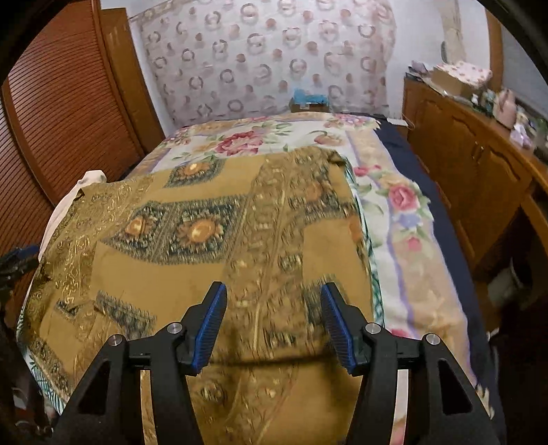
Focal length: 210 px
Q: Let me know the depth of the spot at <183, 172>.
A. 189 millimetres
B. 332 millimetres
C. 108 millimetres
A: B
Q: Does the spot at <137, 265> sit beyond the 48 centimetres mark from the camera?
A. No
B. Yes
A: A
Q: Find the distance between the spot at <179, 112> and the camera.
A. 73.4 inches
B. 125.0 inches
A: A
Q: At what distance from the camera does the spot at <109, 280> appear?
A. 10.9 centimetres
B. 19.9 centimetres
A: B
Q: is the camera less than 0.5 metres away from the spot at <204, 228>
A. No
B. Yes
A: B
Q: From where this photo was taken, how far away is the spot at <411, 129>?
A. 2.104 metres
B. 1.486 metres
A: B
